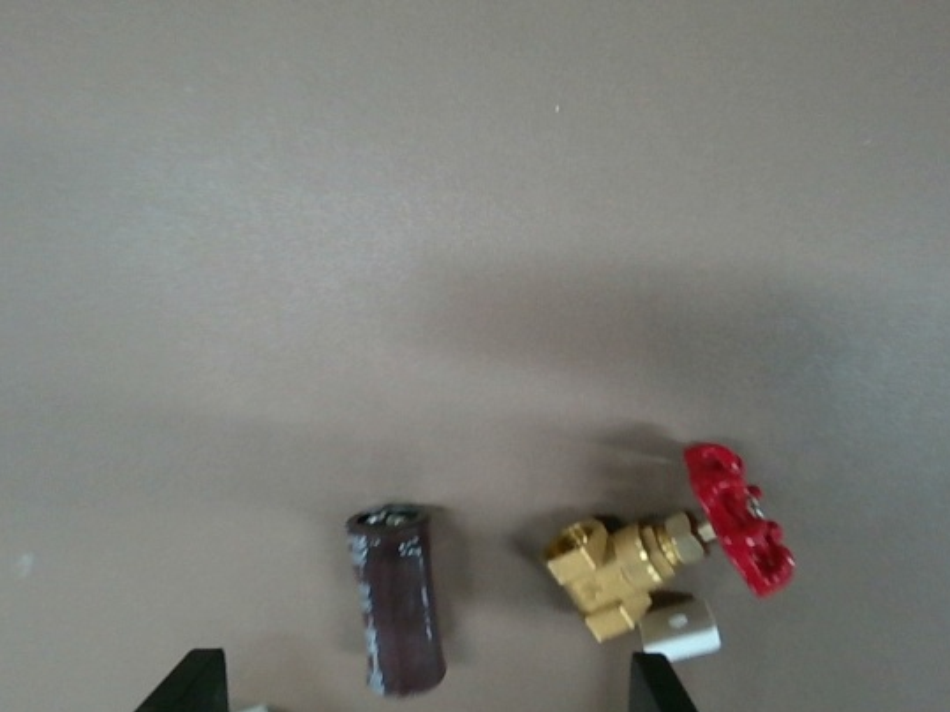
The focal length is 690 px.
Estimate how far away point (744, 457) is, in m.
0.239
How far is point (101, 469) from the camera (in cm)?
25.7
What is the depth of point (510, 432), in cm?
24.3
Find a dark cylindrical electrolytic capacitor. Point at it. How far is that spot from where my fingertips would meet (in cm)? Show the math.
Where the fingertips would meet: pixel (428, 689), depth ≈ 16.4 cm
Dark cylindrical electrolytic capacitor: pixel (399, 600), depth ≈ 22.9 cm
Ahead = object depth − fingertip depth = 22.9 − 16.4 = 6.5 cm
Right of the fingertips ≈ -1.4 cm
Down from the fingertips ≈ -0.5 cm
Straight-line distance = √(ahead² + right² + down²) = √(6.5² + (-1.4)² + (-0.5)²) = 6.7 cm
